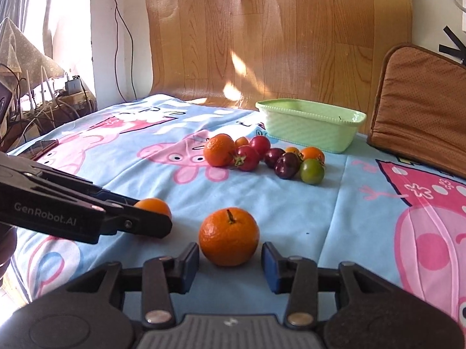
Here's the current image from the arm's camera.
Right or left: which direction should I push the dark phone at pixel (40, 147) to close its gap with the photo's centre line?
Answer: Right
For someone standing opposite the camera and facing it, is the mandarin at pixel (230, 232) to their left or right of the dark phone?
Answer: Left
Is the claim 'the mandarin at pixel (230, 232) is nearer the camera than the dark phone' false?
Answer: No
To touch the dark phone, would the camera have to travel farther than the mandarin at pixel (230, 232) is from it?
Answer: Yes
